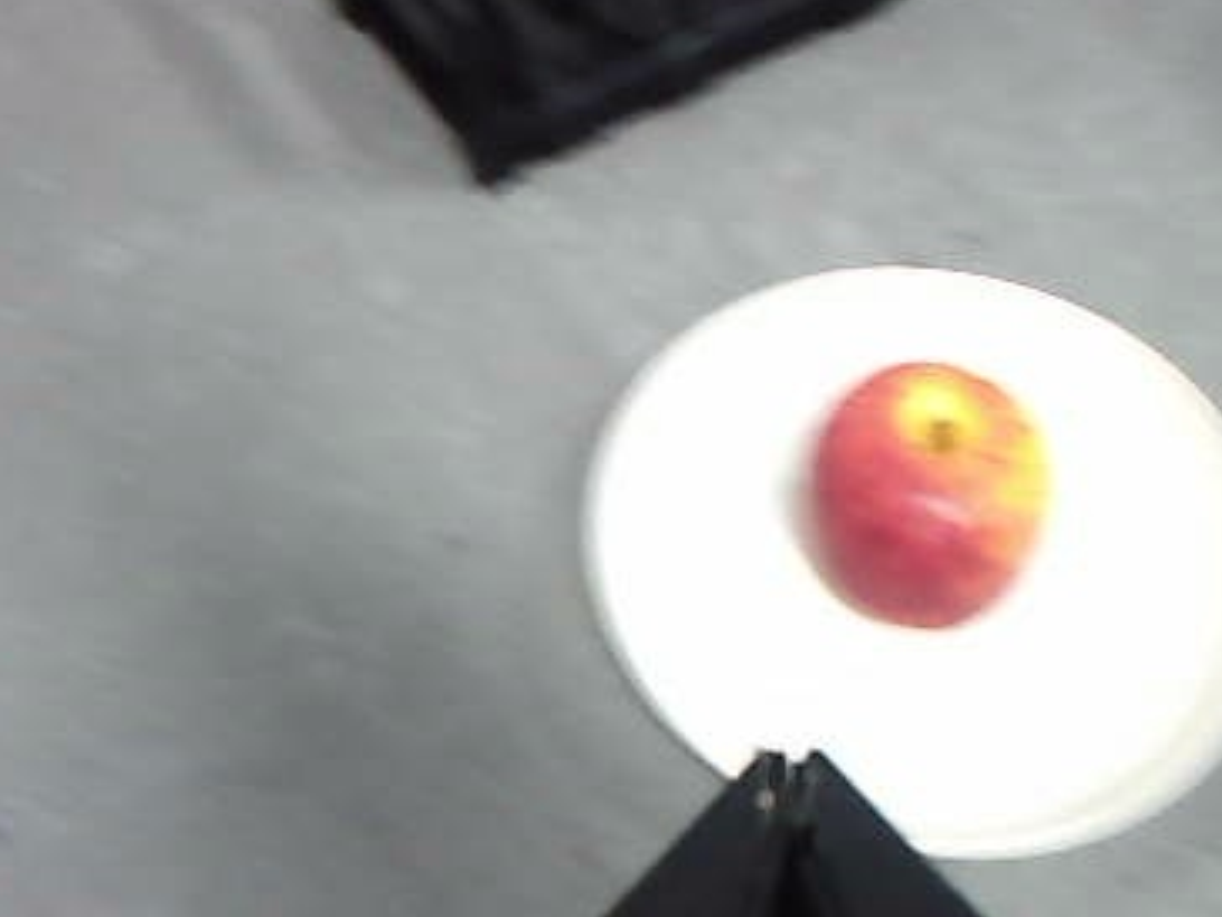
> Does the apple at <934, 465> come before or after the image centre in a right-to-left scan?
Before
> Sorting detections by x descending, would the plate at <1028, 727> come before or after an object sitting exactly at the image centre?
Before
